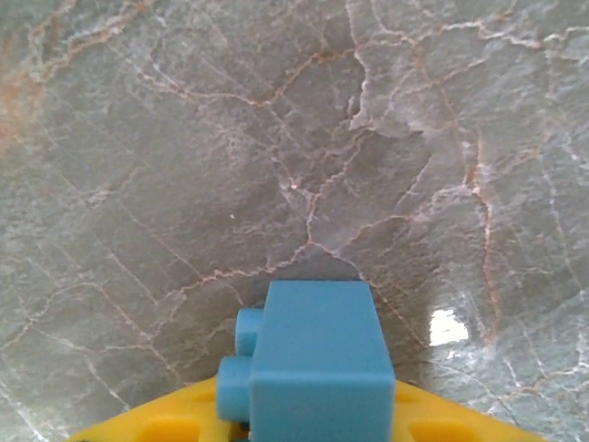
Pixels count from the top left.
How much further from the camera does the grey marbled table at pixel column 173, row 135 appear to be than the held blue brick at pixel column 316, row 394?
0.020 meters.
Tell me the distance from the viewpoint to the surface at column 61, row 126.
0.079 meters.
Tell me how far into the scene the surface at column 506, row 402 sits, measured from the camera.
0.093 meters.
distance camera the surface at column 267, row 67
0.076 meters.
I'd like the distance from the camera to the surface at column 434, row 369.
0.091 meters.
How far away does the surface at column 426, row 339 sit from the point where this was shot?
0.089 meters.
